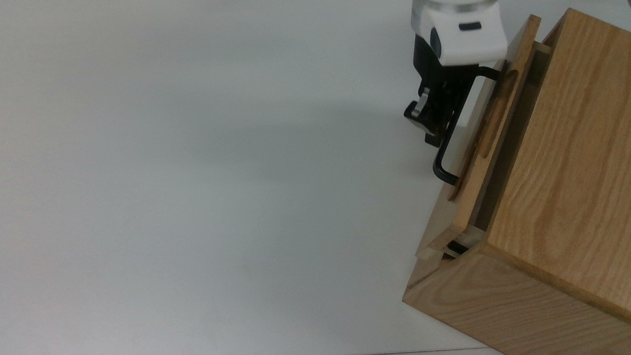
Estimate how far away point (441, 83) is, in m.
0.62
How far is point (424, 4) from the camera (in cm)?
55.0
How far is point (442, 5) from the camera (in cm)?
53.5
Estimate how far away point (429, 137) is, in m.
0.70
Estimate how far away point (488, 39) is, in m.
0.52
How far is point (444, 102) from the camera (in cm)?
63.9
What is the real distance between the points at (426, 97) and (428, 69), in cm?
3.7
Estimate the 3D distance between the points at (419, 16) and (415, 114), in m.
0.12
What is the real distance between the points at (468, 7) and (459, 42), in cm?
4.2
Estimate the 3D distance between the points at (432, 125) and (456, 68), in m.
0.09
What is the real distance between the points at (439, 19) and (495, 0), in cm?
6.3
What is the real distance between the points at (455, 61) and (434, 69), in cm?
7.4
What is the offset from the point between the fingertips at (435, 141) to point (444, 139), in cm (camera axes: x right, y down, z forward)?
0.9, -0.2, -1.0
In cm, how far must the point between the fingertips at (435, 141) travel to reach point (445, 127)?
3.2
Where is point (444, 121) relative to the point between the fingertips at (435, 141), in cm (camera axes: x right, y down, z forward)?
-0.1, -2.6, -4.1
